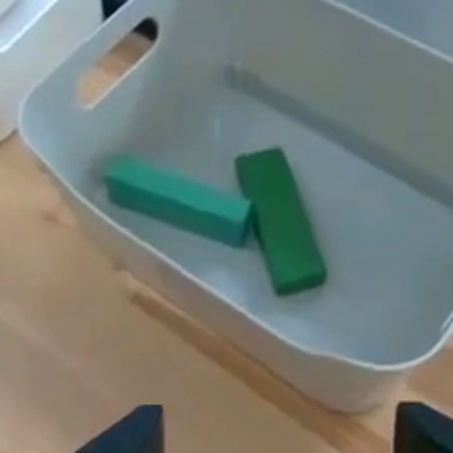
Estimate the green bar at 268,186's real width, not how big it looks in the image.
Best guess: 1.1 inches.
The green bar at 268,186 to the smaller green block at 154,192, how far?
Best guess: 2.3 inches.
Give me the range from the camera to the green bar at 268,186.
12.8 inches.
Find the depth of the smaller green block at 154,192.
It's roughly 12.5 inches from the lens.
